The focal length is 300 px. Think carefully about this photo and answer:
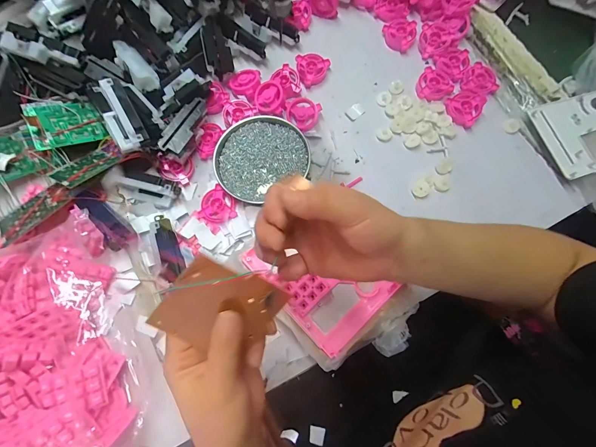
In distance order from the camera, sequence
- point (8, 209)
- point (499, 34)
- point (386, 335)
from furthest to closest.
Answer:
point (499, 34), point (8, 209), point (386, 335)

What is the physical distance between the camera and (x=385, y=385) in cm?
41.3

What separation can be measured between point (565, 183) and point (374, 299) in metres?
0.334

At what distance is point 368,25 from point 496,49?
20.9 centimetres

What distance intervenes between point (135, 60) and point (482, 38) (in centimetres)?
54.1

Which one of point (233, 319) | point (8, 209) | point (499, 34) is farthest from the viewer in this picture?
point (499, 34)

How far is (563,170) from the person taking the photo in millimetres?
421

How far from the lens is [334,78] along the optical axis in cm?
48.6

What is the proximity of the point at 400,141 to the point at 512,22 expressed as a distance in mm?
297

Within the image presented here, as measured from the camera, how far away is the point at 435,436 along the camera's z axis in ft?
0.780

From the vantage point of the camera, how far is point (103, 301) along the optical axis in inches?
15.13

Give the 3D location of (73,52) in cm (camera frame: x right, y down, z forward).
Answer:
(-32.8, -24.9, 43.3)

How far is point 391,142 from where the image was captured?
0.456m

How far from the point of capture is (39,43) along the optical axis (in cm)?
41.4

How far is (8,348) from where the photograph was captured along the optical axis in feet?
1.039

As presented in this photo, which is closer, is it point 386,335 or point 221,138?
point 386,335

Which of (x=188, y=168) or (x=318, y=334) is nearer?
(x=318, y=334)

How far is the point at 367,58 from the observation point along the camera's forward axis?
49.4 cm

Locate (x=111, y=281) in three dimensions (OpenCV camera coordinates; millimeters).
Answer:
(-249, 78, 397)

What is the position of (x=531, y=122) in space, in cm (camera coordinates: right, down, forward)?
(35.0, -15.1, 44.5)

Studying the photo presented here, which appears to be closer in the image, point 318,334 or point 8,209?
point 318,334

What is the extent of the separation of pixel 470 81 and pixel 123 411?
65.2 centimetres

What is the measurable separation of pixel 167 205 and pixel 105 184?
10.2 cm
